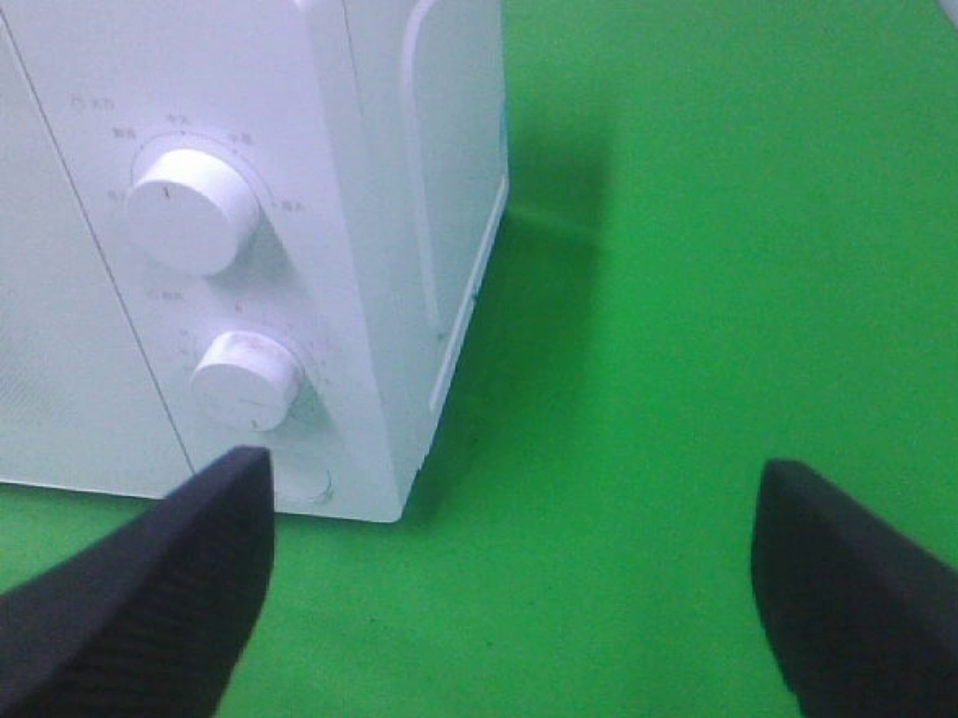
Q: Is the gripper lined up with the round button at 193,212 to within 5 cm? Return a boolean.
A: False
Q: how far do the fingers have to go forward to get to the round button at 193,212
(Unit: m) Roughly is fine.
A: 0.14
